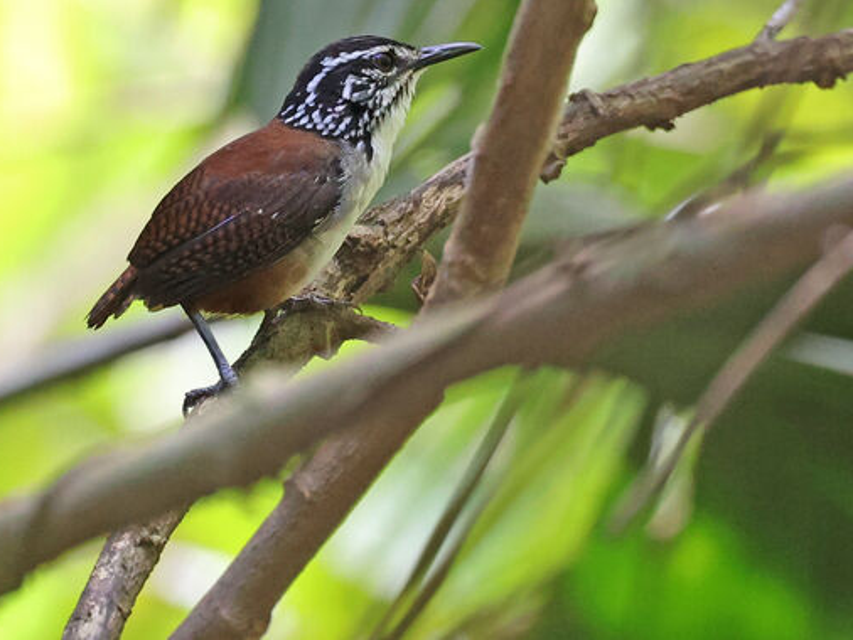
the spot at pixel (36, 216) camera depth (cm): 67.4
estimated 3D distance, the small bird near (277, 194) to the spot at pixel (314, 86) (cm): 6.1
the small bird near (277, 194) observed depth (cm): 45.8
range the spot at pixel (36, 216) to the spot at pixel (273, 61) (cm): 26.0
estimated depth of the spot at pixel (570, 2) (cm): 28.7
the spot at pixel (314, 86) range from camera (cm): 51.3
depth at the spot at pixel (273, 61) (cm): 43.6
